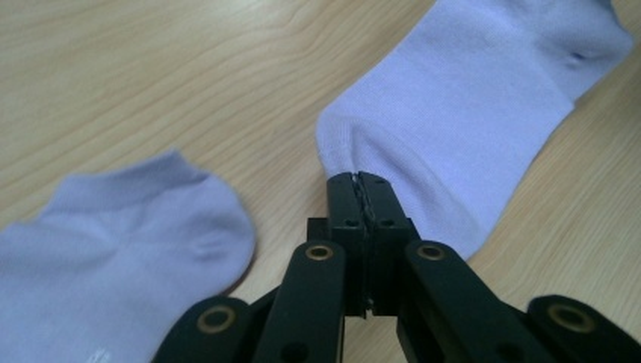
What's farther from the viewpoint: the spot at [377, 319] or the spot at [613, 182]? The spot at [613, 182]
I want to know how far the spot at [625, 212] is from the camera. About 6.6 inches
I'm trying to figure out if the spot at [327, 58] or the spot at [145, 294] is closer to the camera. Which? The spot at [145, 294]
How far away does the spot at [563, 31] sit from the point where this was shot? About 7.2 inches
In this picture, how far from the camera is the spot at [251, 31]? About 8.1 inches
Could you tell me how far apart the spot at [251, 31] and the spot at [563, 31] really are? About 7.1 inches
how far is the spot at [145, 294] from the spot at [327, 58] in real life About 6.2 inches
